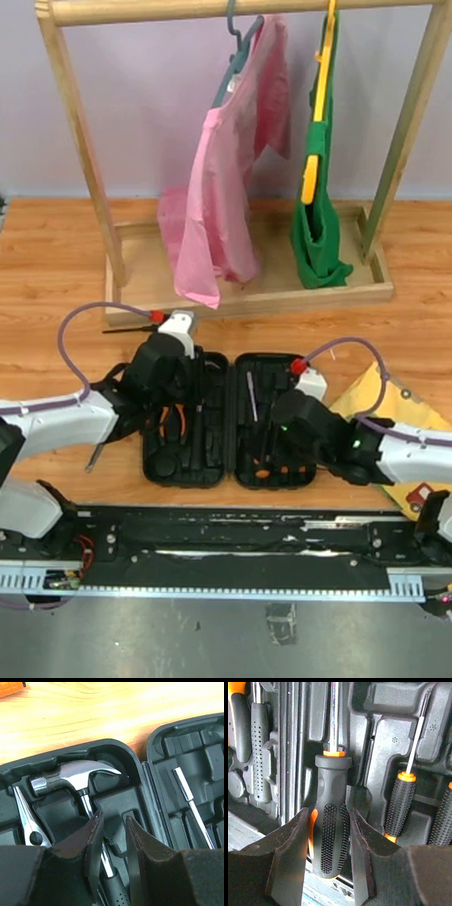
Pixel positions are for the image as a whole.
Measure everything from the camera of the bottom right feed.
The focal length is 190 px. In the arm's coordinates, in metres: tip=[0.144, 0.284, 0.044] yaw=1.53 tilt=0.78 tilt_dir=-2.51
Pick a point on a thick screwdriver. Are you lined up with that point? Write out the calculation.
Thick screwdriver: at (330, 796)
Going straight down, the gripper lands at: (336, 809)
Error right in the image ≈ 0.012 m (as if seen from straight overhead; perspective puts the point's pixel left of the landing spot)
Error up in the image ≈ 0.022 m
Image right, in the arm's axes = (cos(yaw), sin(yaw)) = (cos(1.53), sin(1.53)) = (0.041, 0.999)
Image up, in the arm's axes = (-sin(yaw), cos(yaw)) = (-0.999, 0.041)
Move = error right · image right + error up · image up = 0.012 · (0.041, 0.999) + 0.022 · (-0.999, 0.041) = (-0.021, 0.013) m
Goal = tip + move = (0.144, 0.284) + (-0.021, 0.013) = (0.123, 0.297) m
Distance to move = √((-0.021)² + 0.013²) = 0.025 m
Lined up (within 0.02 m)? 0.025 ≥ 0.02, so no
